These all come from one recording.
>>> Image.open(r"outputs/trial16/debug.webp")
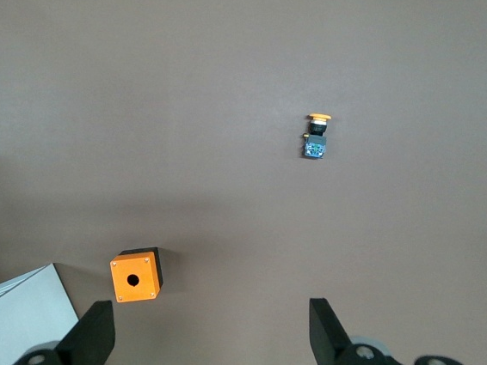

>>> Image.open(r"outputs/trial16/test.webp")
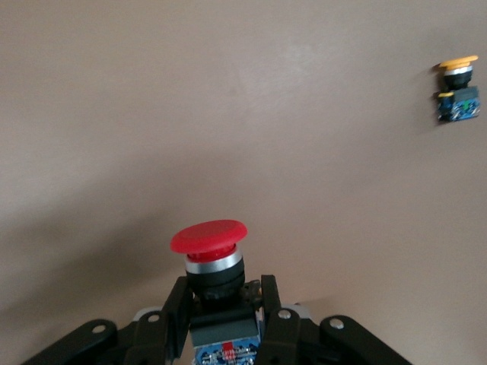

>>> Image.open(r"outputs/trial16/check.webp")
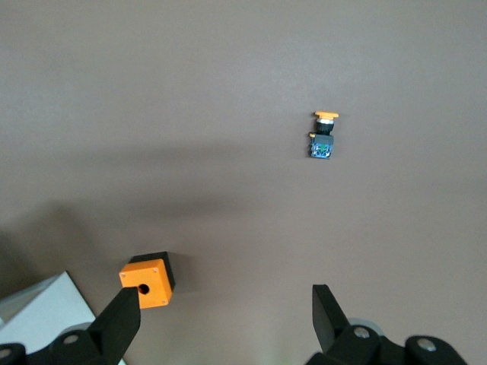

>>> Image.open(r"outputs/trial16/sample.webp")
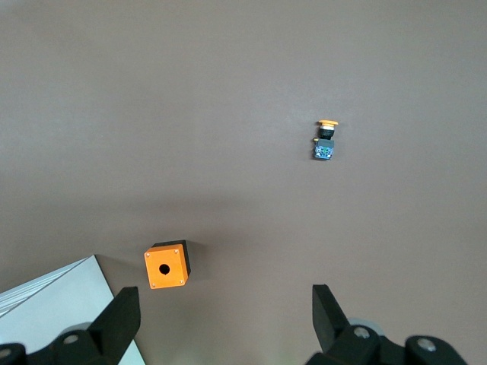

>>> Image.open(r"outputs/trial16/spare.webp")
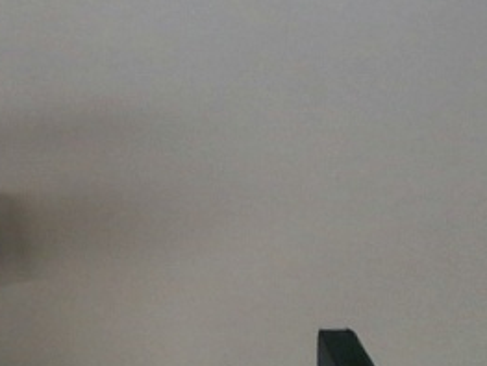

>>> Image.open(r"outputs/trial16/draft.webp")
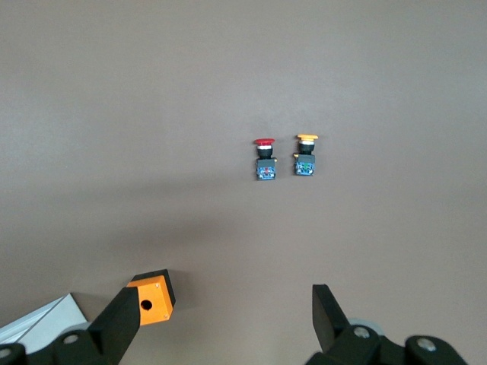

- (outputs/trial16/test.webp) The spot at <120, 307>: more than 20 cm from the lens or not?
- yes
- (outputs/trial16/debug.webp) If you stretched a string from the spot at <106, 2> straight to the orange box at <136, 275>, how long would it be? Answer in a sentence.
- The Euclidean distance from the spot at <106, 2> to the orange box at <136, 275> measures 50.1 cm.
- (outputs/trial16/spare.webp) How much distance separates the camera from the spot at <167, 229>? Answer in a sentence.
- Along the camera's viewing axis, the spot at <167, 229> is 64.1 cm out.
